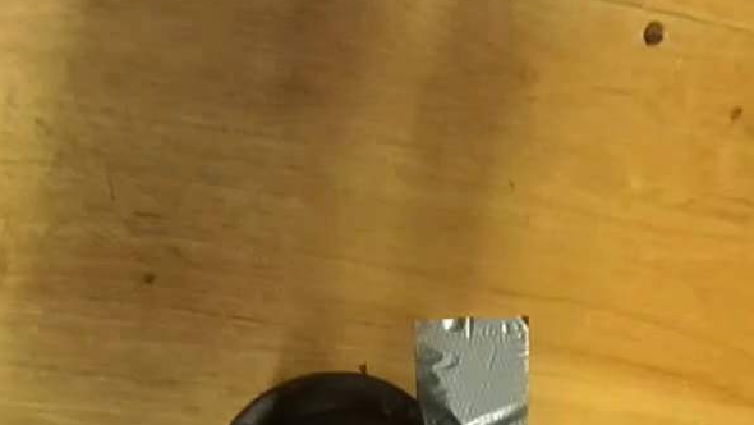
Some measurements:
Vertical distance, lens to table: 357 mm
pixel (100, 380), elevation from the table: 0 mm
